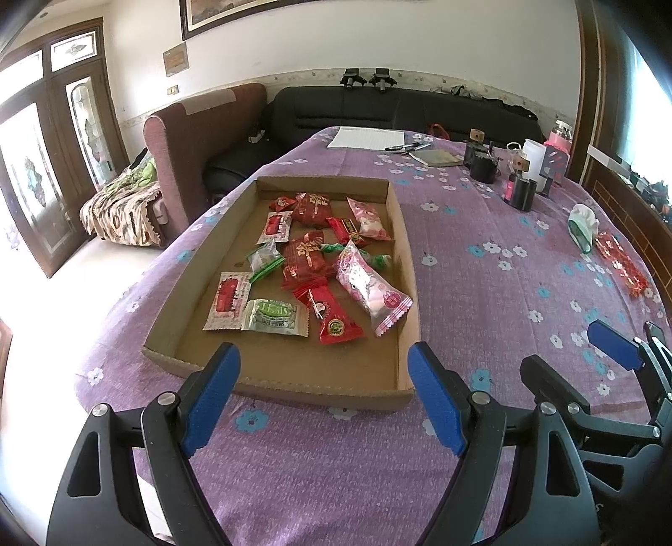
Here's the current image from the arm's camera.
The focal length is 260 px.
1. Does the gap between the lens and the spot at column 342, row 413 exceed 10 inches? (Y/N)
N.
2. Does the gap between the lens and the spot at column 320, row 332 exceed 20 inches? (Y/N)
N.
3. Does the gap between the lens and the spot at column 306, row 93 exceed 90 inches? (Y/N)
N.
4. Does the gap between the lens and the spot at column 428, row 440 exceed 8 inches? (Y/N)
N.
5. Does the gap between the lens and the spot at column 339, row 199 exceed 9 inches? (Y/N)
Y.
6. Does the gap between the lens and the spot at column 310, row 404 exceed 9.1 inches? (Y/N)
N.
